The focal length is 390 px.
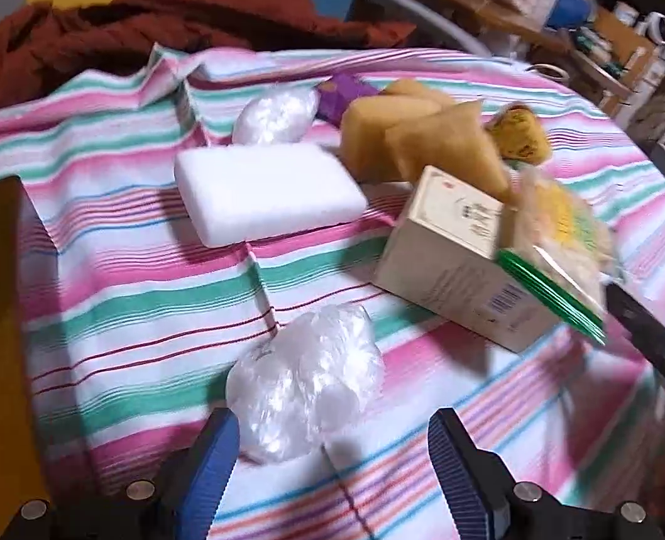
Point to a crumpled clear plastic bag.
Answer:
(307, 378)

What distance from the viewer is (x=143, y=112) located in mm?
248

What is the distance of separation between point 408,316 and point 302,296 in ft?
0.18

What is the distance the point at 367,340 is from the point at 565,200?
0.432 ft

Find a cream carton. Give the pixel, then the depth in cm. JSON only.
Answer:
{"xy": [458, 262], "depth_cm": 16.9}

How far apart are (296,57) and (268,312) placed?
272 millimetres

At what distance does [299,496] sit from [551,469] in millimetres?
128

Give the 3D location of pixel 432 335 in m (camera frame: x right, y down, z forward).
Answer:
(0.050, 0.032, 0.187)

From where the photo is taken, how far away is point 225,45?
0.39 metres

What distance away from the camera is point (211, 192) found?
0.17m

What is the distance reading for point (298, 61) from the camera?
1.033 feet

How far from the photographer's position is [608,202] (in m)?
0.34

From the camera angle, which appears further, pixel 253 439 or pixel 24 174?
pixel 24 174

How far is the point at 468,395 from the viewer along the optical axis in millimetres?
170

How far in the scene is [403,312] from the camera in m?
0.19

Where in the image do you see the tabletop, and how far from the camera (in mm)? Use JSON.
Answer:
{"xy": [404, 522], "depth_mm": 127}

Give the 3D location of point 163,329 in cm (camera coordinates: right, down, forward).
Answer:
(-7.3, 2.4, 15.5)

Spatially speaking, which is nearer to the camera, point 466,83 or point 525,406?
point 525,406

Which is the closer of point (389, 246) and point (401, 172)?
point (389, 246)

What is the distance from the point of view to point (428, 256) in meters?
0.17
